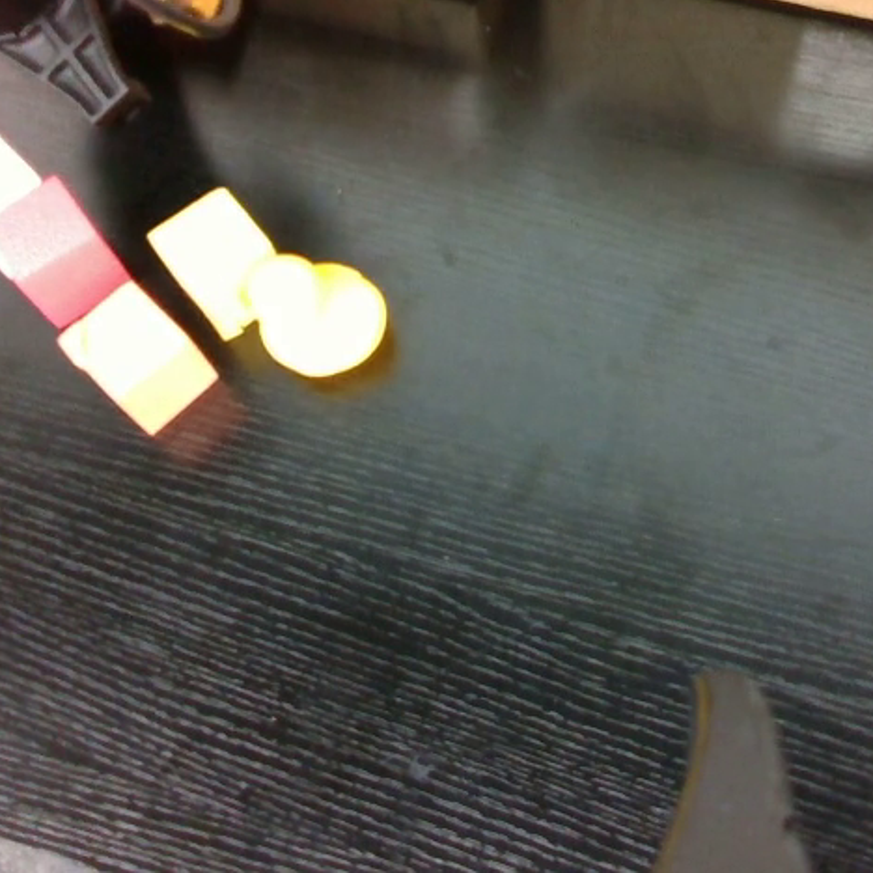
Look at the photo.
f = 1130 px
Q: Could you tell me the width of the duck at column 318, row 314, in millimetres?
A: 51mm
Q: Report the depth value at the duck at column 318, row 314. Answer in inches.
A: 17.3in
